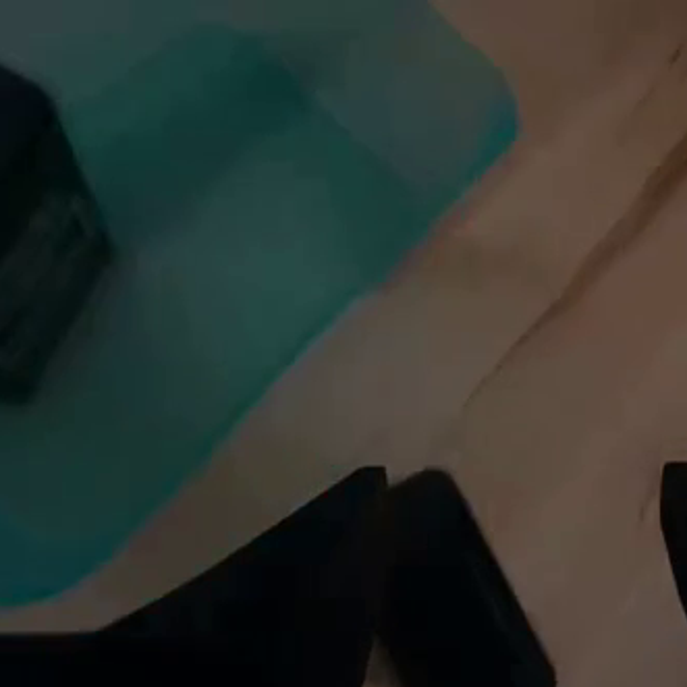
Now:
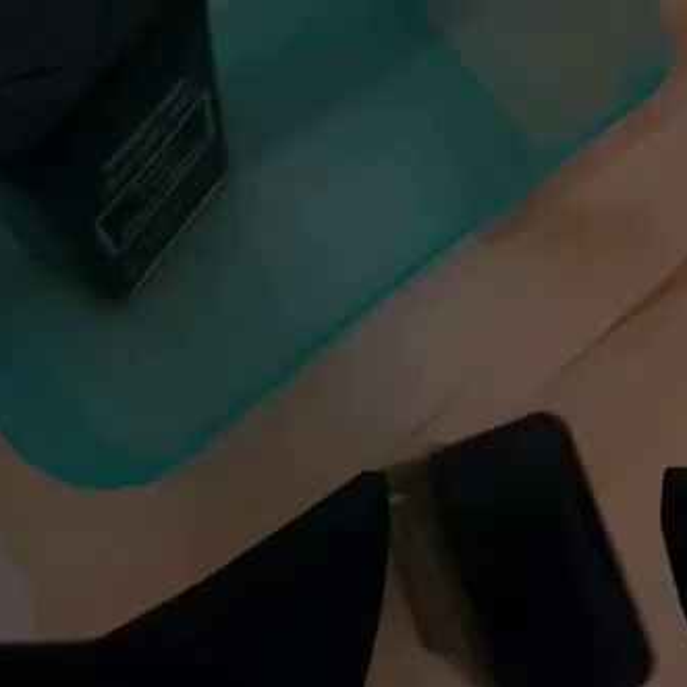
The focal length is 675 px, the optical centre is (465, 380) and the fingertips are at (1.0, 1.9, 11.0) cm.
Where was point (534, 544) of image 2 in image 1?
[441, 591]
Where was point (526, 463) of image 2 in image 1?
[426, 517]
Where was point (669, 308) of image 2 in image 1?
[562, 324]
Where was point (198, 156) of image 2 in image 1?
[80, 254]
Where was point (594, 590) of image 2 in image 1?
[499, 624]
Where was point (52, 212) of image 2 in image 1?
out of view
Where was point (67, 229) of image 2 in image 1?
out of view
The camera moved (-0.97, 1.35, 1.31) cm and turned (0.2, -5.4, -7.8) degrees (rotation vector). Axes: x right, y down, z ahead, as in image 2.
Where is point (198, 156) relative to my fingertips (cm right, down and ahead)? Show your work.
In image 1: (80, 254)
Lens distortion: small
Without the rotation = (80, 254) rotated by (-0.2, 5.4, 7.8) degrees = (179, 218)
Disparity in y = 218 - 156 = 62 px
Pixels from centre = 218 - 380 = -162 px
Depth = (focal length × move down - pixels from centre × move ahead) / disparity = (675 × 1.35 - (-162) × 1.31) / 62 = (911.25 - (-212.22)) / 62 = 1123.47 / 62 = 18.1 cm
Right of the camera = (x - centre x) × depth / focal length = (198 - 465) × 18.1 / 675 = -7.2 cm
Down from the camera = (y - centre y) × depth / focal length = (156 - 380) × 18.1 / 675 = -6.0 cm
Offset = (right, down, depth) - fingertips = (-7.2, -6.0, 18.1) - (1.0, 1.9, 11.0) = (-8.2, -7.9, 7.1) cm
Is that point where the fingertips would close? no
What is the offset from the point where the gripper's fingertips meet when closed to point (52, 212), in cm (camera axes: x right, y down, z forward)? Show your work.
In image 1: out of view, so can't triangulate
Depth ≈ 13.5 cm
Right of the camera = (x - centre x) × depth / focal length = (52 - 465) × 13.5 / 675 = -8.3 cm
Down from the camera = (y - centre y) × depth / focal length = (212 - 380) × 13.5 / 675 = -3.4 cm
Offset = (right, down, depth) - fingertips = (-8.3, -3.4, 13.5) - (1.0, 1.9, 11.0) = (-9.3, -5.3, 2.5) cm
Is that point where the fingertips would close? no
